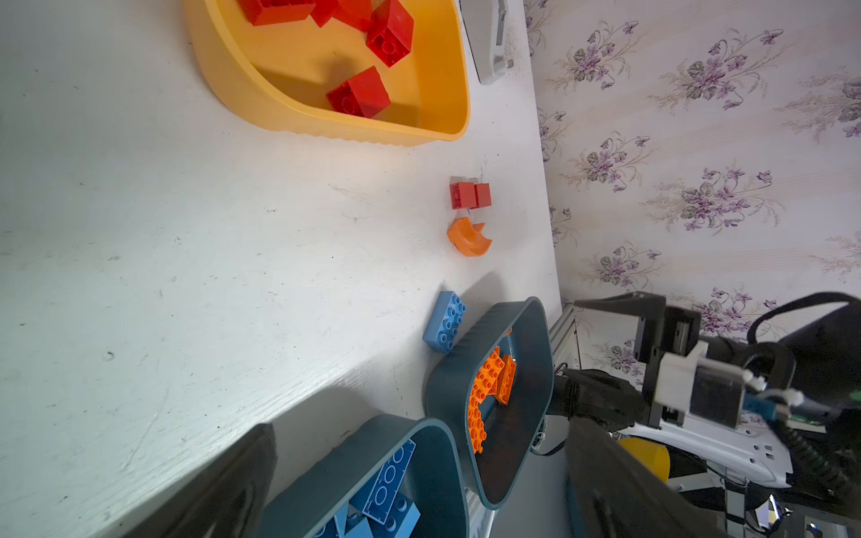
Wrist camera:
Measured in the wrist cam image, the yellow tub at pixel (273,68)'s vertical distance from the end effector's aim line is 11.1 cm up.
Relative to my fingers, the blue brick at pixel (446,318) is on my right.
The yellow tub is positioned to the gripper's left.
